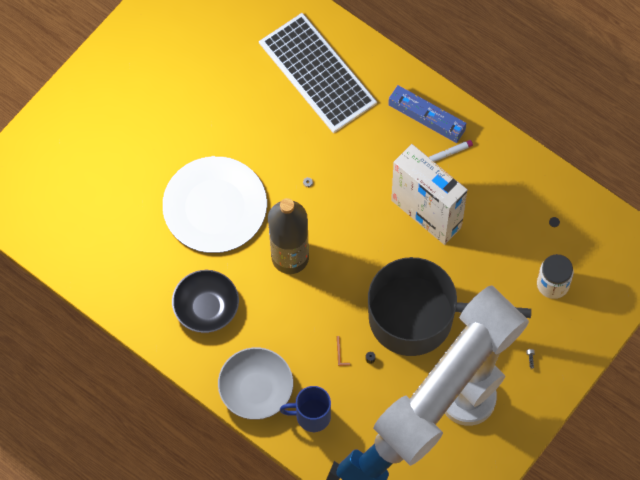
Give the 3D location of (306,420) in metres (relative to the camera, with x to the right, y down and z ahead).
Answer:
(-0.030, 0.398, 4.373)

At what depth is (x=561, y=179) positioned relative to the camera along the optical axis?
15.327ft

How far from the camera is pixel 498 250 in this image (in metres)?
4.606

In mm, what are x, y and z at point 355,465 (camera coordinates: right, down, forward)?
(73, 463, 4077)

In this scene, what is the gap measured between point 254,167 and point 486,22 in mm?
1351

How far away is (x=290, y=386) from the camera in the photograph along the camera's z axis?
14.598ft

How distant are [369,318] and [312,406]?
23.7 centimetres

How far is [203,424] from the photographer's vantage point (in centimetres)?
534.1

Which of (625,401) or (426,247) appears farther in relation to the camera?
(625,401)

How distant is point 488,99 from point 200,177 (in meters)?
1.300

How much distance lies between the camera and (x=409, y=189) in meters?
4.507

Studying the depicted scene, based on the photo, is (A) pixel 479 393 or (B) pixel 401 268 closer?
(A) pixel 479 393

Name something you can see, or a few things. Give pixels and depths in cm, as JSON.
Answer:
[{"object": "box", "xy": [428, 194], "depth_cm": 444.0}, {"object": "jar", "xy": [555, 276], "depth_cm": 447.0}]

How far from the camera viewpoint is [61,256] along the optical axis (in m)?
4.611

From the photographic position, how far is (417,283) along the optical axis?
15.005 ft

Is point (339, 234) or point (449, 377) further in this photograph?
point (339, 234)

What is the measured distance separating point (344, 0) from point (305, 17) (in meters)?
1.013

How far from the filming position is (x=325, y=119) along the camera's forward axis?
4720 millimetres
